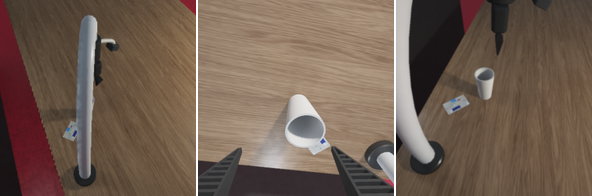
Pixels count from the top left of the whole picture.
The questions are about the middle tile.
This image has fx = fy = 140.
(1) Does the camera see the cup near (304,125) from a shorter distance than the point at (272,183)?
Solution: yep
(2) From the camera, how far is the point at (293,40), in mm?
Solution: 282mm
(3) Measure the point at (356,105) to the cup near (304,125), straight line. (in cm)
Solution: 14.4cm
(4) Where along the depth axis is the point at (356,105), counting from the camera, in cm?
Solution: 35.1cm
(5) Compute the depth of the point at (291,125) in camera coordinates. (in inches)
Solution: 11.0in
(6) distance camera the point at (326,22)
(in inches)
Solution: 10.9in
